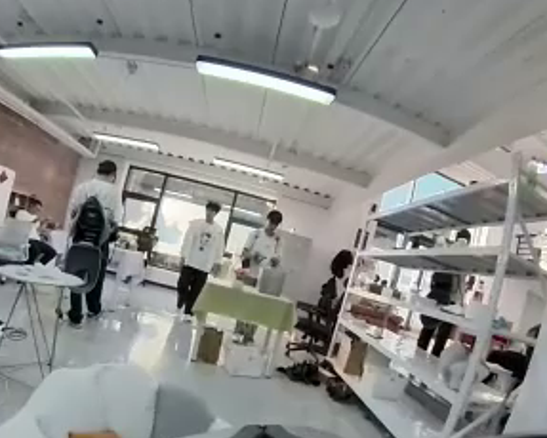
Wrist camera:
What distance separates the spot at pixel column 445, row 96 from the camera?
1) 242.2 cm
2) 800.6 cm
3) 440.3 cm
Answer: 1
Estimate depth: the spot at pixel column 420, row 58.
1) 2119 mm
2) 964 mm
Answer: 1
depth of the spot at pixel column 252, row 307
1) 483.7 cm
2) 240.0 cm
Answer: 2
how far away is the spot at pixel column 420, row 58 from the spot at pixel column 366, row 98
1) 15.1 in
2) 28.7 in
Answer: 2
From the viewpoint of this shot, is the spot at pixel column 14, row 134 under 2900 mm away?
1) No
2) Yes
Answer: 1
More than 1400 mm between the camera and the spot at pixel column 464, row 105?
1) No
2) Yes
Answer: 2
